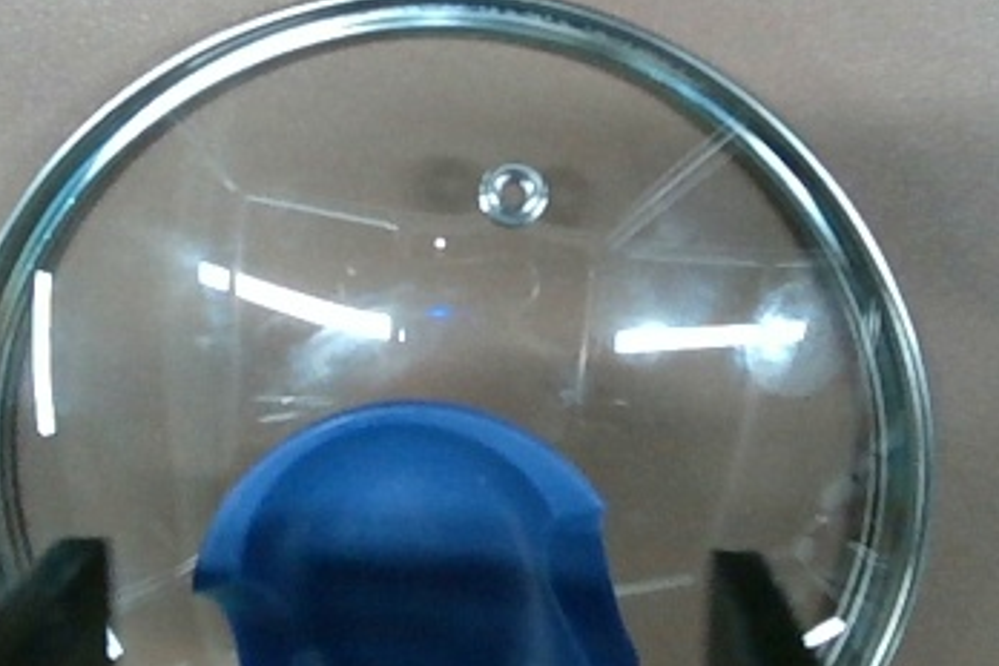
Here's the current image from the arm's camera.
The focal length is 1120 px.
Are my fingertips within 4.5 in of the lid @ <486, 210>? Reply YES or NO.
YES
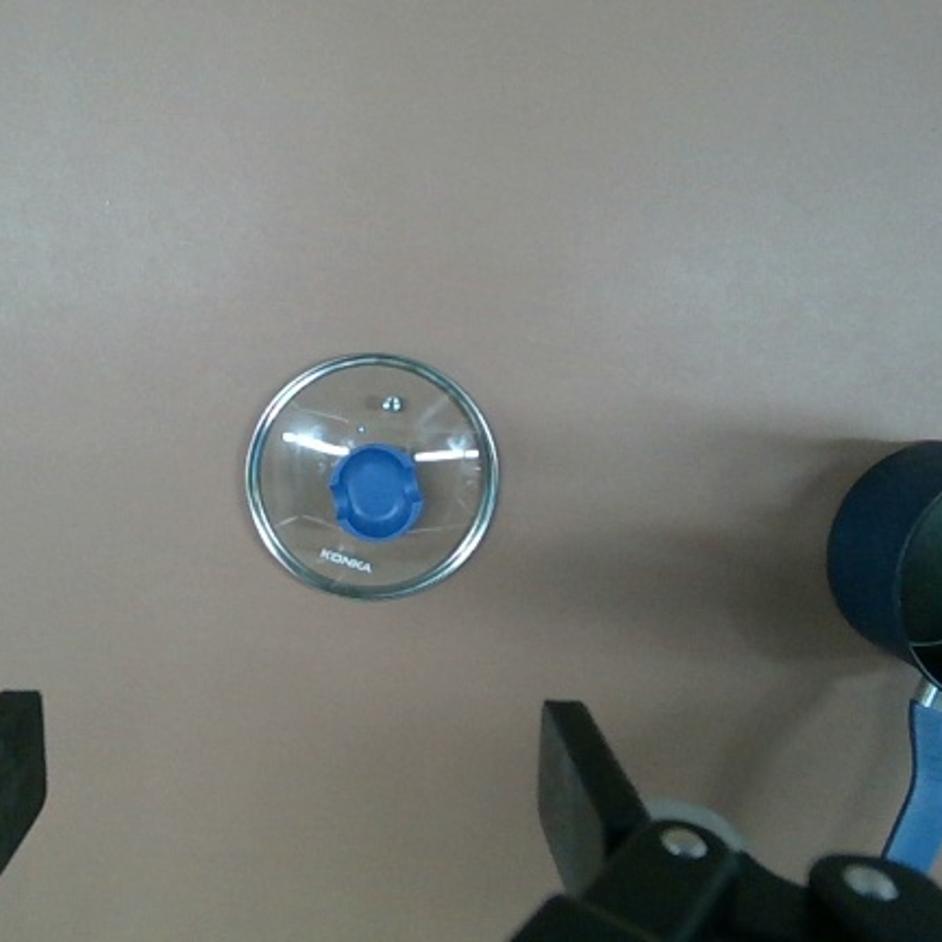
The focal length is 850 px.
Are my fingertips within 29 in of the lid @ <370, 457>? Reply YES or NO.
YES
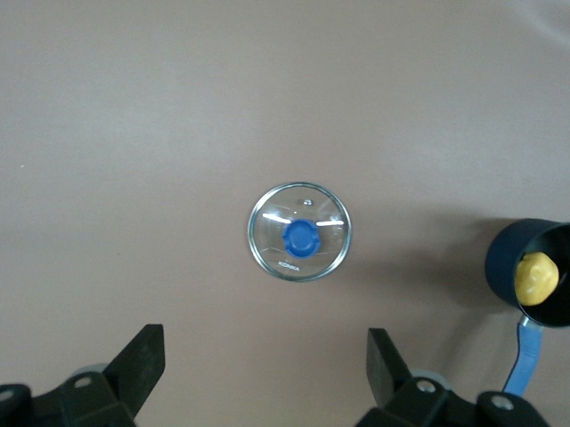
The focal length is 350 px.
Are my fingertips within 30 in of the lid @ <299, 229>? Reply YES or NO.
YES
